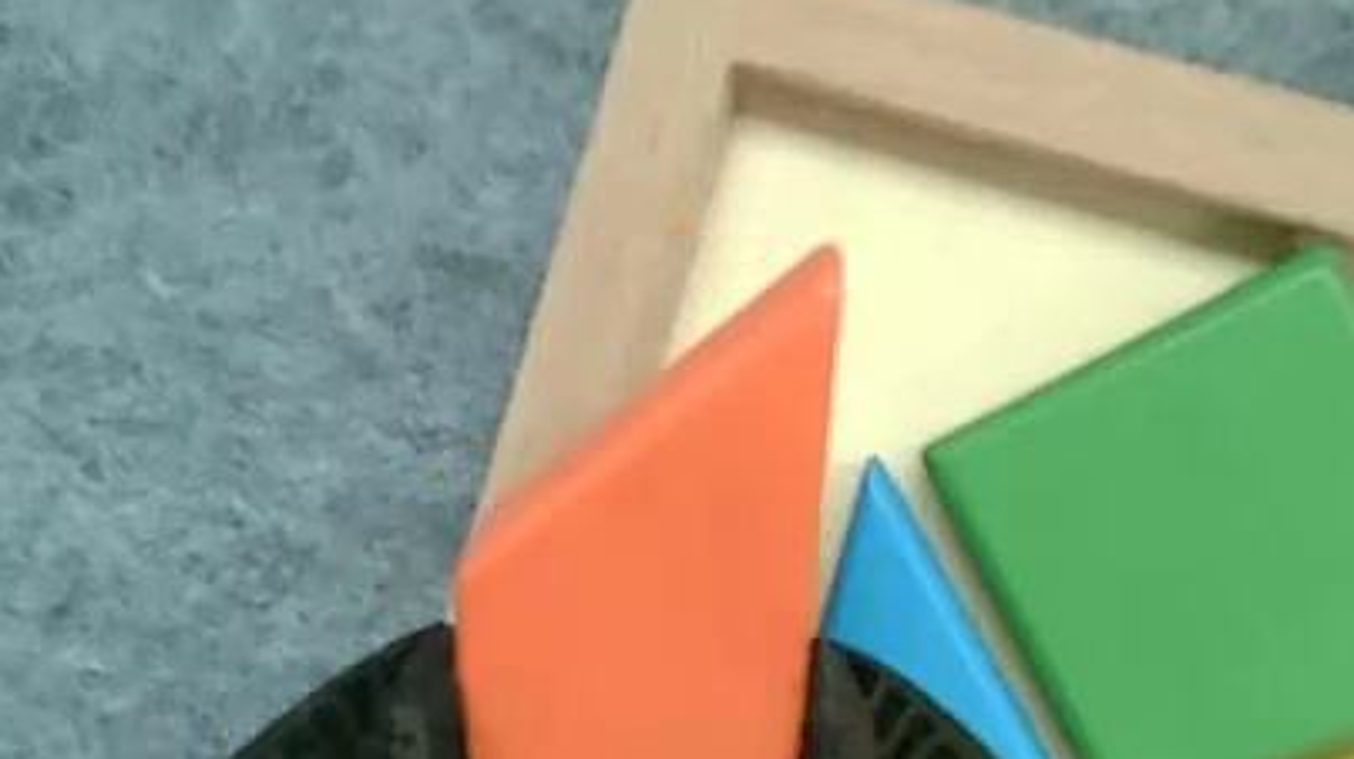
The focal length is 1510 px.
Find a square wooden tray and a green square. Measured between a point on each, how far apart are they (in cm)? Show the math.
Square wooden tray: pixel (1033, 193), depth ≈ 12.8 cm
Green square: pixel (1221, 528), depth ≈ 11.8 cm
Gap in the image plane ≈ 3.0 cm
Depth gap = 12.8 - 11.8 = 1.0 cm
Total distance = sqrt(gap in the image plane^2 + depth gap^2) = sqrt(3.0^2 + 1.0^2) = 3.2 cm
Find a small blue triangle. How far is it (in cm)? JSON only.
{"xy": [892, 599], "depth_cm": 12.6}
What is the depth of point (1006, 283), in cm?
12.9
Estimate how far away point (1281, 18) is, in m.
0.13
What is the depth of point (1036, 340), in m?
0.13
